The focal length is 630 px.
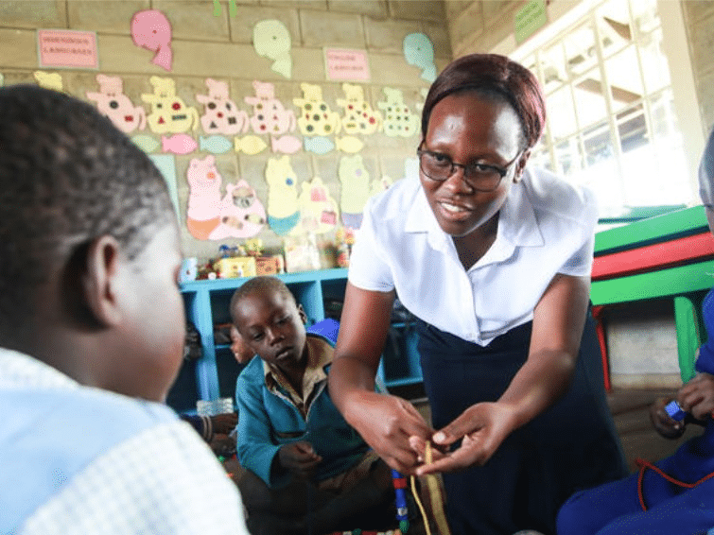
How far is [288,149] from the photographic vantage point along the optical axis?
16.0ft

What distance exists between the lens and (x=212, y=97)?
4700 millimetres

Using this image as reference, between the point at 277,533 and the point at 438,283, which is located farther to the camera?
the point at 277,533

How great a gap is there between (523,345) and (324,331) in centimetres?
126

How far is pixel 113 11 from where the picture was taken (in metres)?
4.56

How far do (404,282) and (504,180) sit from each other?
1.09 feet

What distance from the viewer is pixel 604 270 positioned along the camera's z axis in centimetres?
292

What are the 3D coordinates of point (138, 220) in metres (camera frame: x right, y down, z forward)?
(-0.19, -0.04, 0.55)

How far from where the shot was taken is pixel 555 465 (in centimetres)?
147

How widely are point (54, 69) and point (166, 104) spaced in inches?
29.9

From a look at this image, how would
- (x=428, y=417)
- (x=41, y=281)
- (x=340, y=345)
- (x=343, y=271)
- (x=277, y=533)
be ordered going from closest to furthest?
(x=41, y=281) < (x=340, y=345) < (x=277, y=533) < (x=428, y=417) < (x=343, y=271)

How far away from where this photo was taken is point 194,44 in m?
4.74

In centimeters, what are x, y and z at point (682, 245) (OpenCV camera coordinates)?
(126, -9, 244)

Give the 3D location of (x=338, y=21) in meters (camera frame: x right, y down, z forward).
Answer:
(-0.16, -2.03, 5.22)

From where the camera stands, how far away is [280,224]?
4786mm

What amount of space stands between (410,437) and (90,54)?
4.27 metres

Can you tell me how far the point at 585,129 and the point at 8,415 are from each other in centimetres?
439

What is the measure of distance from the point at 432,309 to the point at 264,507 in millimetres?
872

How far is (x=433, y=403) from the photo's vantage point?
1612 millimetres

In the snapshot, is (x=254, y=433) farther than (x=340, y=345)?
Yes

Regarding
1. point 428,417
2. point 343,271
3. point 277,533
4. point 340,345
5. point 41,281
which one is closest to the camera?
point 41,281

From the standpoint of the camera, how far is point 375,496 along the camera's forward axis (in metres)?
1.85

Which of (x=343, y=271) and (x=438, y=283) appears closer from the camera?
(x=438, y=283)
